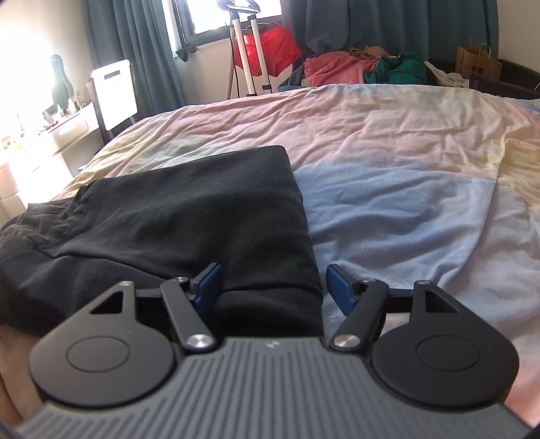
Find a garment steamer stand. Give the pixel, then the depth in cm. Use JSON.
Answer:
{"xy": [243, 52], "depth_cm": 98.8}

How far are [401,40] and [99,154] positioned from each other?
1709mm

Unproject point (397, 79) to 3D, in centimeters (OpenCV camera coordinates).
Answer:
(57.9, -61.6, 96.8)

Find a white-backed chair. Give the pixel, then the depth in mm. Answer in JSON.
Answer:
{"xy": [116, 95], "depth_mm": 1097}

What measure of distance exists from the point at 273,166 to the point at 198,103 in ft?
5.639

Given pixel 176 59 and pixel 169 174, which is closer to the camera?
pixel 169 174

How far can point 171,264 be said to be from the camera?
17.2 cm

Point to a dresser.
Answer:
(64,125)

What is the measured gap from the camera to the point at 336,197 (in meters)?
0.268

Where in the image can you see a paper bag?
(476, 64)

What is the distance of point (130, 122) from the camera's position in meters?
1.593

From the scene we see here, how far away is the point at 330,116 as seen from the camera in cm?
45.5

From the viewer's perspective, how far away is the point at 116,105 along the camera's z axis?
1125 millimetres

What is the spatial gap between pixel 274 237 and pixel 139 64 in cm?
193.0

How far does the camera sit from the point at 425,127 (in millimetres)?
381

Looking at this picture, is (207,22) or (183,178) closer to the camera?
(183,178)

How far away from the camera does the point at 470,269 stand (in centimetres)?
15.7

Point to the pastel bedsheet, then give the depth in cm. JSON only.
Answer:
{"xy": [388, 142], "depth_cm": 35.5}

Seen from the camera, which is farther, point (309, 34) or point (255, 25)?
point (309, 34)

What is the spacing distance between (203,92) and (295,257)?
1.808 metres

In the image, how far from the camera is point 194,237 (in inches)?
7.57

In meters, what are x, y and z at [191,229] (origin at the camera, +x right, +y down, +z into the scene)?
(-0.068, 0.015, 0.199)
